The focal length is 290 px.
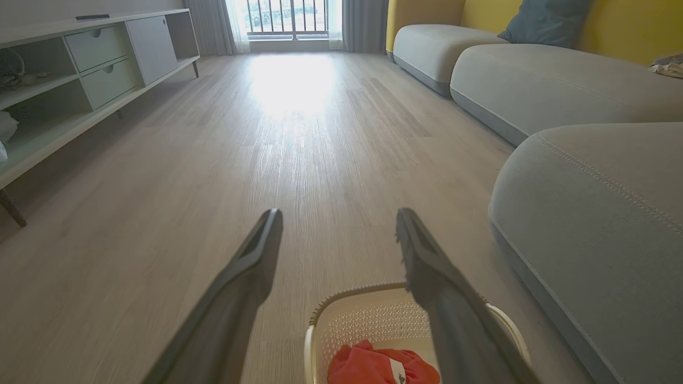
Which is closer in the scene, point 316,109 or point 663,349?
point 663,349

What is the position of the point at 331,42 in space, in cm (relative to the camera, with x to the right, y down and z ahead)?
(-12.3, -174.8, 334.6)

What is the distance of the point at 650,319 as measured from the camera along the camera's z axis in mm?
350

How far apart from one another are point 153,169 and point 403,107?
4.242ft

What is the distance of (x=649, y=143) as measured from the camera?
0.46 metres

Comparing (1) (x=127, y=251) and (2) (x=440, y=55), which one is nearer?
(1) (x=127, y=251)

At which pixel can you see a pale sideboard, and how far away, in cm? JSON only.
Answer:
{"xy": [59, 66], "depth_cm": 99.1}

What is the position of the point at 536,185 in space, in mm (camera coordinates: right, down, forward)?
(375, -13, 548)

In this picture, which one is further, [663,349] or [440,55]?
[440,55]

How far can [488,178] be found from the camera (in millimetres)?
1062

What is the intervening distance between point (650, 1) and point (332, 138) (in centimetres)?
143.6

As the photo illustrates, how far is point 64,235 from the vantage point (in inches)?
32.78

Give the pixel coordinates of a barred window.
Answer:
[290,4]

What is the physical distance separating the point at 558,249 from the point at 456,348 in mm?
568

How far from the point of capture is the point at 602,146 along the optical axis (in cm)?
48.1

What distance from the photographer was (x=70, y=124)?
3.420 ft

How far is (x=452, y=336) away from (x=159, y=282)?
2.633ft

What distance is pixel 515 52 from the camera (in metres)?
1.28

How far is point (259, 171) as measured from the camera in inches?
43.71

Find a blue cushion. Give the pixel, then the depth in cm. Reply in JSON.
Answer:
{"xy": [548, 10], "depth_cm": 140.5}
